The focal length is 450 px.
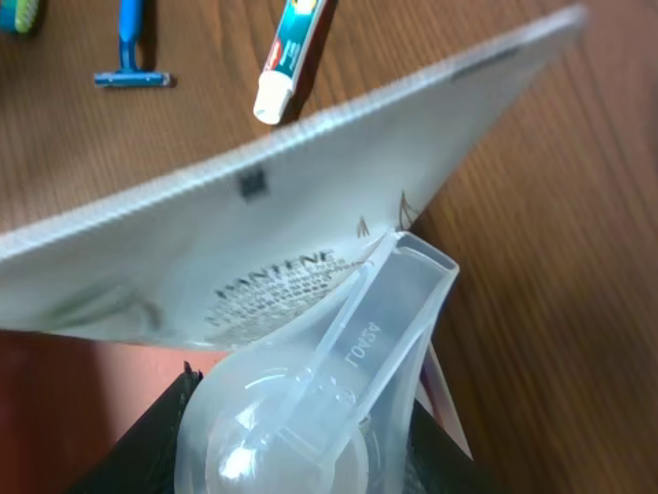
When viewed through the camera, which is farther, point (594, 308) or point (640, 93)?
point (640, 93)

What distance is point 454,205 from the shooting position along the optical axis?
269 millimetres

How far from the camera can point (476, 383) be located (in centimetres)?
25.1

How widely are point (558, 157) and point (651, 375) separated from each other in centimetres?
13.3

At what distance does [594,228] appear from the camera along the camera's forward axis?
0.28 meters

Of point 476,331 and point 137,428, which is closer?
point 137,428

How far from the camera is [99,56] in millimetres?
261

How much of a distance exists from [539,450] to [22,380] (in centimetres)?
27.6

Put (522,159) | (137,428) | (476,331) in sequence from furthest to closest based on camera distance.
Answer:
1. (522,159)
2. (476,331)
3. (137,428)

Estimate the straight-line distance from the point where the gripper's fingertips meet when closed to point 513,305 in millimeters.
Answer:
201

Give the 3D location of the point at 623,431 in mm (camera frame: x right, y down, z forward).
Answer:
(159, 100, 255)

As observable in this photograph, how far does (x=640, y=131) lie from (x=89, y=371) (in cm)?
35.4

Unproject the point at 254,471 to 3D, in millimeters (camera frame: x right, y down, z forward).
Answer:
(-12, 36, 71)

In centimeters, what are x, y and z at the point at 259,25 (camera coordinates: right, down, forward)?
(-4.4, -14.0, 27.7)

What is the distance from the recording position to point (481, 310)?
0.26m

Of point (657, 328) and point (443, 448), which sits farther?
point (657, 328)

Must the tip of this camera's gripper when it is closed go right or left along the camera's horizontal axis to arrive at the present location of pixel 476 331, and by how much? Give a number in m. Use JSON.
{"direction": "right", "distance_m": 0.090}

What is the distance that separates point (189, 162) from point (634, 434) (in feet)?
0.95

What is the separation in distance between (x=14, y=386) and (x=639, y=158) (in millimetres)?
379

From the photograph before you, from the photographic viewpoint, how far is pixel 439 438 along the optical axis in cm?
6.8

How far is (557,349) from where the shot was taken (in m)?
0.26

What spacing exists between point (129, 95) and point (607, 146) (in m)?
0.29

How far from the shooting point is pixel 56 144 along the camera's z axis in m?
0.25

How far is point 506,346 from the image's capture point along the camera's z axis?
0.841 feet

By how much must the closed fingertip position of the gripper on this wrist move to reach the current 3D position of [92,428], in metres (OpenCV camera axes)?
(-0.115, 0.061, 0.127)

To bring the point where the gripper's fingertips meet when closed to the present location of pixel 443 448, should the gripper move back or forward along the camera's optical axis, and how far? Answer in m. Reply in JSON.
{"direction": "back", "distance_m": 0.029}

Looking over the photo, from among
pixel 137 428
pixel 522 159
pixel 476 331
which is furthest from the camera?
pixel 522 159
